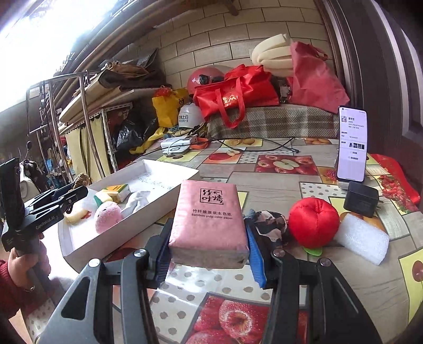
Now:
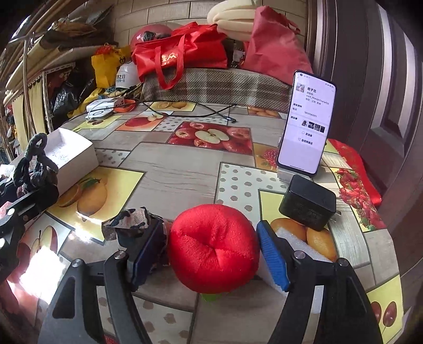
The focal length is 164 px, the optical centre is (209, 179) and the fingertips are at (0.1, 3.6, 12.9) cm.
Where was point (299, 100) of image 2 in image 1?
[345, 128]
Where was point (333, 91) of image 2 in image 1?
[365, 115]
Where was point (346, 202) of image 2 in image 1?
[387, 197]
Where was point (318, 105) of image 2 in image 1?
[357, 129]
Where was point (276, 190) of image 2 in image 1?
[339, 196]
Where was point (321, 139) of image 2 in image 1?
[363, 154]
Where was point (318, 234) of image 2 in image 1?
[371, 219]
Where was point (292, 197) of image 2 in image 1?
[350, 195]
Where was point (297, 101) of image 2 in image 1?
[343, 129]
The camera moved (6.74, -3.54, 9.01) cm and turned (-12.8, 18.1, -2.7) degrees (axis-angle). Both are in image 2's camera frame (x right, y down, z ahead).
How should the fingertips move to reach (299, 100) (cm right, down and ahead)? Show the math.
Match in image 1: (345, 128)
Lens distortion: too large to triangulate
Estimated depth ~ 19.5 cm
Right of the camera ~ 13.4 cm
Down from the camera ~ -11.8 cm
Offset = (right, down, depth) - fingertips = (13.4, -11.8, 19.5) - (0.1, 3.6, 12.9) = (13.3, -15.4, 6.6) cm
Between the fingers? no
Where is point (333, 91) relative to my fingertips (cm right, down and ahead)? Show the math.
Match in image 1: (365, 115)
Lens distortion: too large to triangulate
Estimated depth ~ 16.8 cm
Right of the camera ~ 19.1 cm
Down from the camera ~ -13.5 cm
Offset = (right, down, depth) - fingertips = (19.1, -13.5, 16.8) - (0.1, 3.6, 12.9) = (19.0, -17.1, 3.9) cm
Between the fingers? no
